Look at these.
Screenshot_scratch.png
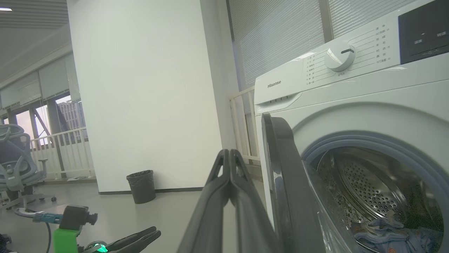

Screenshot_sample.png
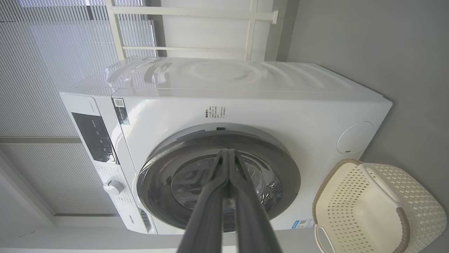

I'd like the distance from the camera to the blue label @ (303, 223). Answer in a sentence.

The estimated depth of the blue label @ (303, 223) from the camera is 72 cm.

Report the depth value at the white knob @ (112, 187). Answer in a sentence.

The distance between the lens and the white knob @ (112, 187) is 52 cm.

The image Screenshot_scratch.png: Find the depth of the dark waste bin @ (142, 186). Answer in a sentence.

The image puts the dark waste bin @ (142, 186) at a depth of 162 cm.

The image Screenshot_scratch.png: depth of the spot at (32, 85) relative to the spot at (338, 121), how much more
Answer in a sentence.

Compared with the spot at (338, 121), the spot at (32, 85) is farther from the lens by 281 cm.

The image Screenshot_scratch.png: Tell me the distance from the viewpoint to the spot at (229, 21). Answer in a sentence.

The range from the camera to the spot at (229, 21) is 185 cm.

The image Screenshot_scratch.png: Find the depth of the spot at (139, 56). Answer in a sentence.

The distance from the camera to the spot at (139, 56) is 170 cm.

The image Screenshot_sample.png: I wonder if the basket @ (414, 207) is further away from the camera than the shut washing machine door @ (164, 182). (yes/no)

no

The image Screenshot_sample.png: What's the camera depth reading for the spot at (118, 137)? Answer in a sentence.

Seen from the camera, the spot at (118, 137) lies at a depth of 43 cm.

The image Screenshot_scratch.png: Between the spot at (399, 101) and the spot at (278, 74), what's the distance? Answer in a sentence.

The 3D distance between the spot at (399, 101) and the spot at (278, 74) comes to 30 cm.

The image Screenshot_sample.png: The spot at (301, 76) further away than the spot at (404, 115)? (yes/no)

yes

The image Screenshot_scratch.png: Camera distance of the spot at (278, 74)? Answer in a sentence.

Relative to the camera, the spot at (278, 74) sits at a depth of 50 cm.

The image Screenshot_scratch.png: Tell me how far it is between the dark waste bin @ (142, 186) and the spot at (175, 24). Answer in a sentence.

In the real scene, the dark waste bin @ (142, 186) and the spot at (175, 24) are separated by 153 cm, point to point.

